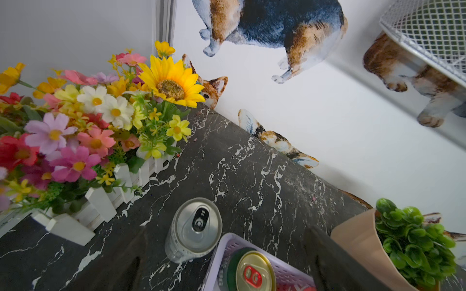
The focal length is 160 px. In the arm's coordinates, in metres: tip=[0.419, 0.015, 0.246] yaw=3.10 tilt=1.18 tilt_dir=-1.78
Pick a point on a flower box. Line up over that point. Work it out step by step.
Flower box: at (75, 150)
Where the gripper would land: (193, 254)
Error right in the picture ≈ -0.122 m
Error up in the picture ≈ 0.064 m
Picture right, in the arm's axes = (cos(yaw), sin(yaw)) = (cos(3.10), sin(3.10)) = (-0.999, 0.042)
Picture up, in the arm's axes = (-sin(yaw), cos(yaw)) = (-0.042, -0.999)
Move = error right × picture right + error up × picture up = -0.122 × (-0.999, 0.042) + 0.064 × (-0.042, -0.999) = (0.119, -0.069) m
Target = tip + move = (0.419, 0.015) + (0.119, -0.069) = (0.538, -0.054) m
Distance to move = √(0.119² + (-0.069)²) = 0.138 m
Lined up before moving (within 0.02 m)? 0.138 ≥ 0.02, so no
